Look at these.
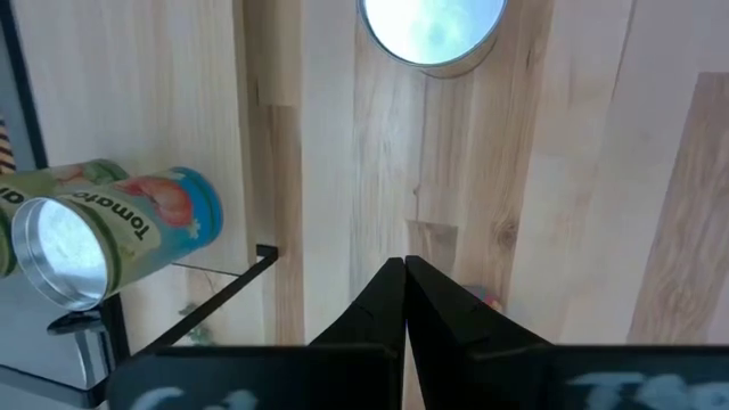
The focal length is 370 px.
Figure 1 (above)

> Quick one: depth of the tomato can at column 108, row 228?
around 20.1cm
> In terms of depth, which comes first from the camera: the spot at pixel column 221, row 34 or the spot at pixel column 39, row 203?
the spot at pixel column 39, row 203
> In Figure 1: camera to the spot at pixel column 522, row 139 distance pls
around 25.7cm
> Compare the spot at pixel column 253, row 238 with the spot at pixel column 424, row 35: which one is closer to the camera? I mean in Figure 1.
the spot at pixel column 424, row 35
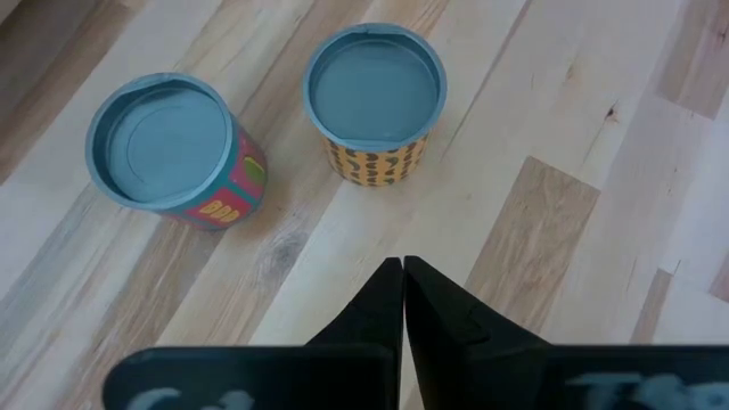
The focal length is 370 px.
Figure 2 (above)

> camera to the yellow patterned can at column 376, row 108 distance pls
around 16.8cm
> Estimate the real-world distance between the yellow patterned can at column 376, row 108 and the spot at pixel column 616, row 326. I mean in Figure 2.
around 17.1cm
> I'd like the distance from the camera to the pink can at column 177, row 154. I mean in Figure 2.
around 16.7cm
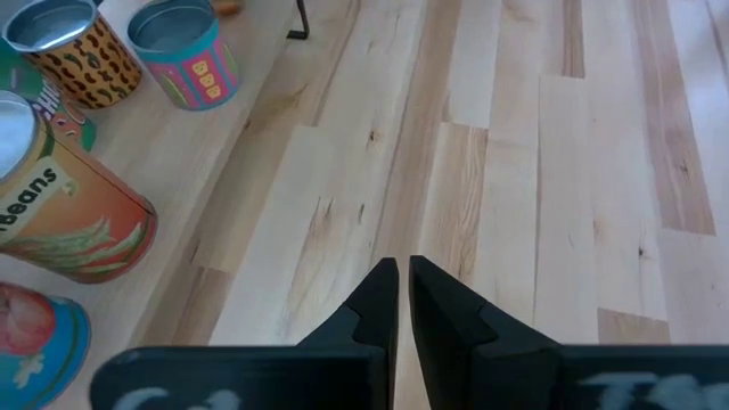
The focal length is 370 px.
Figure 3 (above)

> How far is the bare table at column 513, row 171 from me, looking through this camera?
around 31.2cm
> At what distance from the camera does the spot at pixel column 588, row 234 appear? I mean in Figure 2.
around 20.7cm
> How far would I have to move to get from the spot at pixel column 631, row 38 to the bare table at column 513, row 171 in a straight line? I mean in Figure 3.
around 22.1cm
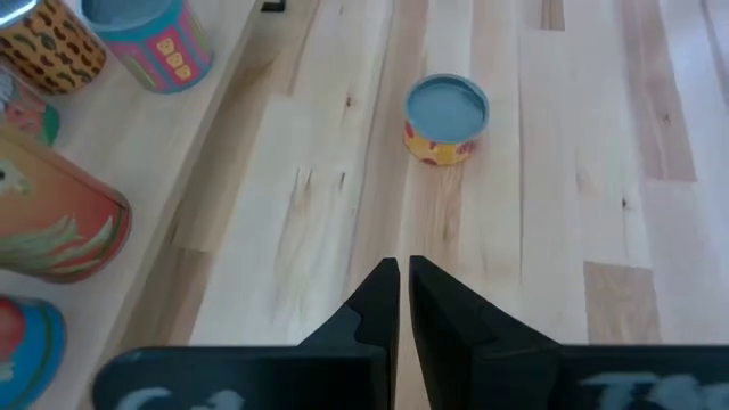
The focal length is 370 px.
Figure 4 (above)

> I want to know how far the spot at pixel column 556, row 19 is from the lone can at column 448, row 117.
around 18.3cm
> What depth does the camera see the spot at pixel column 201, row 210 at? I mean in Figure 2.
around 16.8cm
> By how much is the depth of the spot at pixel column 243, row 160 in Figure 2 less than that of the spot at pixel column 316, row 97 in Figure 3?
18.4cm
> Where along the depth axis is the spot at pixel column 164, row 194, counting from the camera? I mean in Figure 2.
around 16.2cm
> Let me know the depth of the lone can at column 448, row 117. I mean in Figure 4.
around 28.1cm
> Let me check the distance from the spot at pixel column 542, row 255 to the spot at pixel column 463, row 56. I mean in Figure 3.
around 21.9cm
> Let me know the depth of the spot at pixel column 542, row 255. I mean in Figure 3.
around 27.8cm
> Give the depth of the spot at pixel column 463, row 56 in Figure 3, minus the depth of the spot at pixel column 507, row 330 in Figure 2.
31.4cm
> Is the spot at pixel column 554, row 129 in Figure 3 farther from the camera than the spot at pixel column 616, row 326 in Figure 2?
yes
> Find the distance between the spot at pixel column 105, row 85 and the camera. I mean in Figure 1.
around 28.4cm
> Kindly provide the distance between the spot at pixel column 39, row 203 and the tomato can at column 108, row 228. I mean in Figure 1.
around 3.9cm
